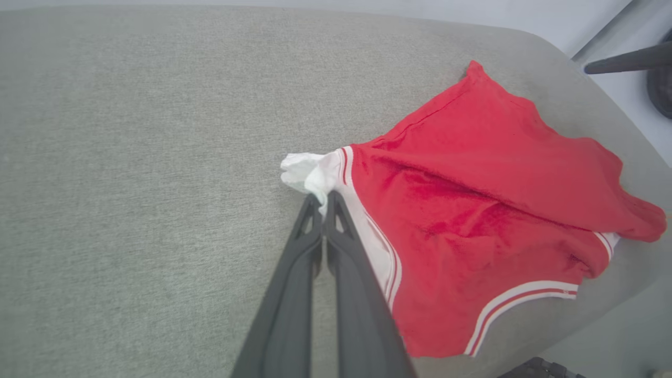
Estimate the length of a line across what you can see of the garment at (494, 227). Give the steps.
True size ≈ 22.3 cm
Endpoints: (413, 112), (544, 296)
Size in the image = √((544 − 413)² + (296 − 112)²) = 226 px
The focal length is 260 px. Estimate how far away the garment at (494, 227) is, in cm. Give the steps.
Distance from the camera = focal length × true size ÷ size in the image = 260 × 22.3 ÷ 226 = 25.7 cm
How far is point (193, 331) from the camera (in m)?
0.168
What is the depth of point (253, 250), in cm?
19.7
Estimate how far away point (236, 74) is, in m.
0.280
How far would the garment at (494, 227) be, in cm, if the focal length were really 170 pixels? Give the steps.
Distance from the camera = focal length × true size ÷ size in the image = 170 × 22.3 ÷ 226 = 16.8 cm
